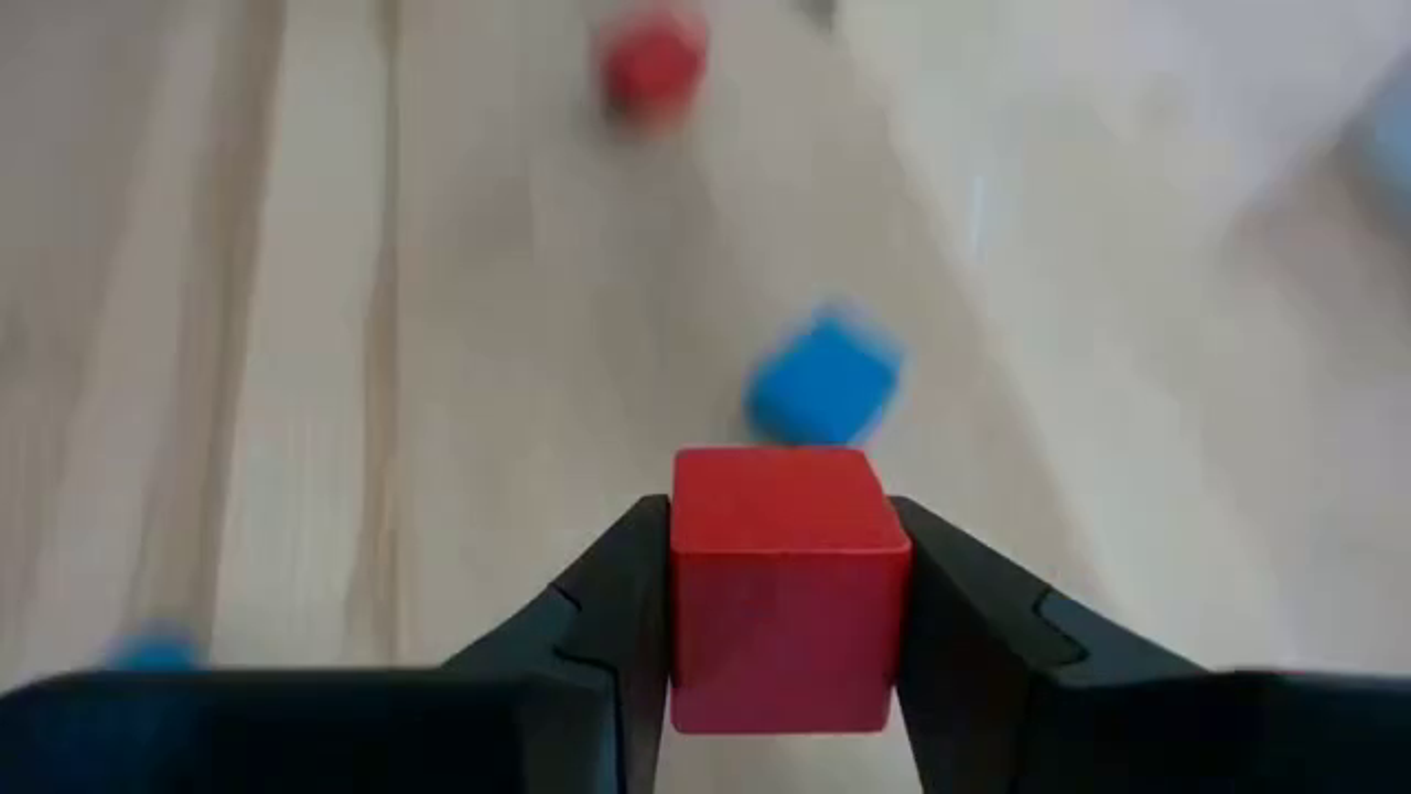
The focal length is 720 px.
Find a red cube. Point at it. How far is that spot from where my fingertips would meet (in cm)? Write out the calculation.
Where the fingertips would meet: pixel (777, 523), depth ≈ 10.9 cm
Red cube: pixel (788, 578), depth ≈ 8.7 cm
Ahead = object depth - fingertip depth = 8.7 - 10.9 = -2.2 cm
Right of the fingertips ≈ -0.1 cm
Down from the fingertips ≈ 0.3 cm
Total distance = sqrt(ahead^2 + right^2 + down^2) = sqrt((-2.2)^2 + (-0.1)^2 + 0.3^2) = 2.2 cm
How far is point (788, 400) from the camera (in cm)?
19.5
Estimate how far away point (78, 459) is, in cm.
20.4
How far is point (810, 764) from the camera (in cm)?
17.2
